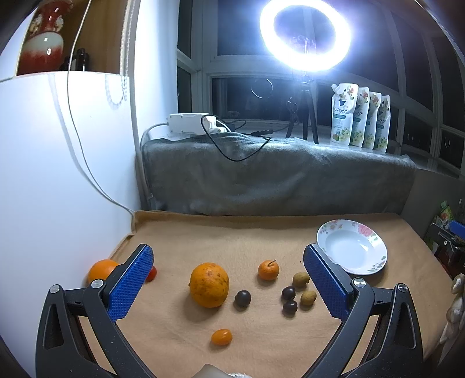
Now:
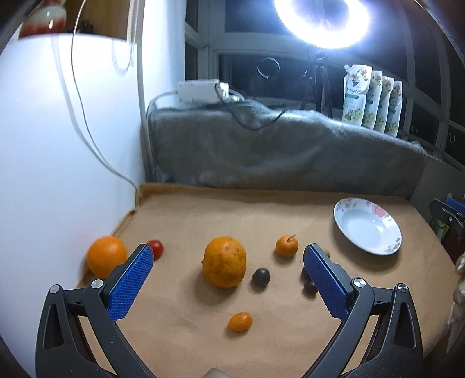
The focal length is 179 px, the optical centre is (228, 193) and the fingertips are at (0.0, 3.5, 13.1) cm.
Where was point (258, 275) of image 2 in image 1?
[240, 297]
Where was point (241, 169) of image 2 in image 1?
[228, 198]
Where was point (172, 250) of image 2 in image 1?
[164, 273]
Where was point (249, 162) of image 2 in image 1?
[235, 191]
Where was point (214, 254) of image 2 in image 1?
[198, 279]
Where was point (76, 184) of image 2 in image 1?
[77, 212]
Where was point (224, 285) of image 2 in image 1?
[207, 305]
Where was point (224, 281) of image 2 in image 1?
[207, 302]
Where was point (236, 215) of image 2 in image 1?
[223, 241]
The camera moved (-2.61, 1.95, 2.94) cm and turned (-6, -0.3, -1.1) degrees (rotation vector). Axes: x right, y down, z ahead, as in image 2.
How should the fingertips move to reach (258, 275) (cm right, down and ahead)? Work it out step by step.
In image 1: (240, 297)
Lens distortion: too large to triangulate
Depth by eye ~ 22.7 cm
Right of the camera ~ 4.1 cm
Down from the camera ~ 11.4 cm
Offset = (right, down, depth) - fingertips = (4.1, 11.4, 22.7) - (0.0, 3.5, 13.1) = (4.1, 7.9, 9.6) cm
Between the fingers? no
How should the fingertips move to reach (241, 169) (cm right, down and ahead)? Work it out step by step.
In image 1: (228, 198)
Lens distortion: small
With the camera's turn undone = (228, 198) rotated by (6, 0.3, 1.1) degrees = (229, 179)
Disparity in x = 229 - 241 = -12 px
Pixels from centre = 229 - 228 = 1 px
Depth = (focal length * move right - pixels from centre * move ahead) / disparity = (179 * (-2.61) - 1 * 2.94) / (-12) = (-467.19 - 2.94) / (-12) = -470.13 / (-12) = 39.2 cm
Right of the camera = (x - centre x) * depth / focal length = (241 - 228) * 39.2 / 179 = 2.8 cm
Down from the camera = (y - centre y) * depth / focal length = (169 - 193) * 39.2 / 179 = -5.3 cm
Offset = (right, down, depth) - fingertips = (2.8, -5.3, 39.2) - (0.0, 3.5, 13.1) = (2.8, -8.8, 26.1) cm
Between the fingers? no
